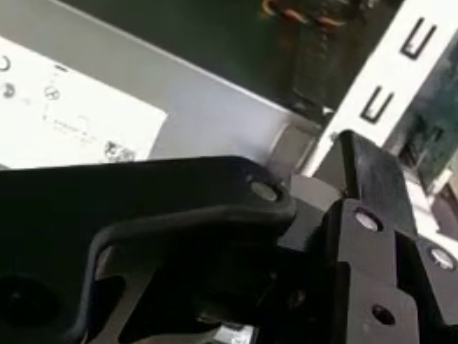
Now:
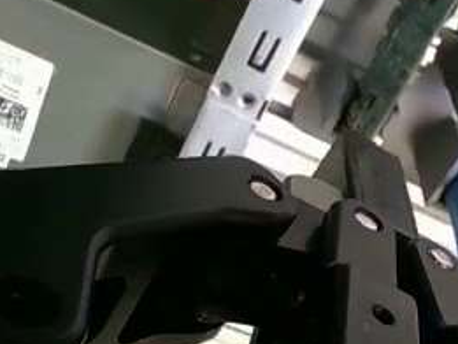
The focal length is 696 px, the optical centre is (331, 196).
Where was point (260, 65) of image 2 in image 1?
[372, 118]
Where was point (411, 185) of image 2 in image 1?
out of view
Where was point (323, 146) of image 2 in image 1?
hidden
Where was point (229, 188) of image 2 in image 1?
on the gripper
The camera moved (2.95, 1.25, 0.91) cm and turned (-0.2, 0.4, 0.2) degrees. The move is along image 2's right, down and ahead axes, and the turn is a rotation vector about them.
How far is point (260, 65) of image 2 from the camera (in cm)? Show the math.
Match in image 1: (372, 118)
Lens distortion: small
Corrected for the turn = (372, 118) rotated by (0.2, -0.4, -0.2) degrees = (367, 115)
Disparity in x = 367 - 260 = 107 px
Pixels from centre = 367 - 331 = 36 px
Depth = (focal length * move right - pixels from centre * move ahead) / disparity = (696 * 2.95 - 36 * 0.91) / 107 = (2053.2 - 32.76) / 107 = 2020.44 / 107 = 18.9 cm
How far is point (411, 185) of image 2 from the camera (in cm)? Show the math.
Match in image 1: out of view, so can't triangulate
Depth by eye ≈ 40.8 cm
